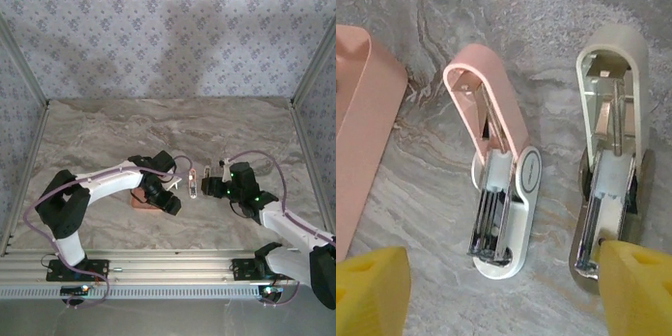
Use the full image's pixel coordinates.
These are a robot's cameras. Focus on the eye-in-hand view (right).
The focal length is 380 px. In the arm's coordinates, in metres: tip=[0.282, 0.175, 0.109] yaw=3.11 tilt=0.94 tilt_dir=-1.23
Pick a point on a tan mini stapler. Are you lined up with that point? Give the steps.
Tan mini stapler: pixel (611, 138)
Going straight down, the gripper lands at: (587, 268)
Offset right in the picture ≈ 0.019 m
Offset up in the picture ≈ 0.050 m
Picture right, in the arm's axes = (cos(yaw), sin(yaw)) = (cos(3.11), sin(3.11)) = (-1.000, 0.032)
Picture up, in the arm's axes = (-sin(yaw), cos(yaw)) = (-0.032, -1.000)
Move = offset right * picture right + offset up * picture up = 0.019 * (-1.000, 0.032) + 0.050 * (-0.032, -1.000) = (-0.021, -0.049) m
Target = tip + move = (0.282, 0.175) + (-0.021, -0.049) = (0.261, 0.126) m
Distance to move = sqrt((-0.021)^2 + (-0.049)^2) = 0.053 m
Lined up (within 0.02 m)? 0.053 >= 0.02, so no
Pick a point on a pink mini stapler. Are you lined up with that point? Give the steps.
Pink mini stapler: pixel (498, 177)
Going straight down, the gripper lands at: (587, 268)
Offset right in the picture ≈ -0.037 m
Offset up in the picture ≈ 0.043 m
Picture right, in the arm's axes = (cos(yaw), sin(yaw)) = (cos(3.11), sin(3.11)) = (-1.000, 0.032)
Picture up, in the arm's axes = (-sin(yaw), cos(yaw)) = (-0.032, -1.000)
Move = offset right * picture right + offset up * picture up = -0.037 * (-1.000, 0.032) + 0.043 * (-0.032, -1.000) = (0.036, -0.044) m
Target = tip + move = (0.282, 0.175) + (0.036, -0.044) = (0.318, 0.131) m
Distance to move = sqrt(0.036^2 + (-0.044)^2) = 0.057 m
Lined up (within 0.02 m)? 0.057 >= 0.02, so no
